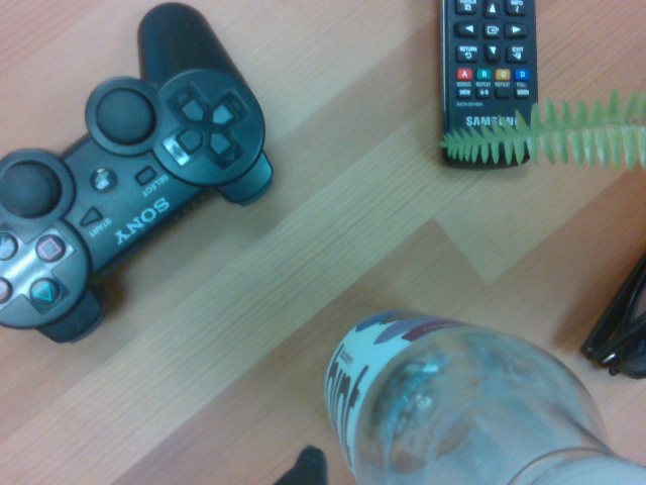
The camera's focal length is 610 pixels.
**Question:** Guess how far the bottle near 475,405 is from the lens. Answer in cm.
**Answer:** The depth is 16.2 centimeters.

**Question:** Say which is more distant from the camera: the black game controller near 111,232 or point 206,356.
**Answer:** Point 206,356, by depth.

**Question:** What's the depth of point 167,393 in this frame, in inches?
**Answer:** Somewhere near 11.1 inches.

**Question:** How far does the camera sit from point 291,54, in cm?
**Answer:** It's about 30.4 centimeters away.

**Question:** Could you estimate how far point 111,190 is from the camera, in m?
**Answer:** Maybe 0.243 meters.

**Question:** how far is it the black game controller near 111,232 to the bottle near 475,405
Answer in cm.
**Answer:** It's about 15.7 centimeters.

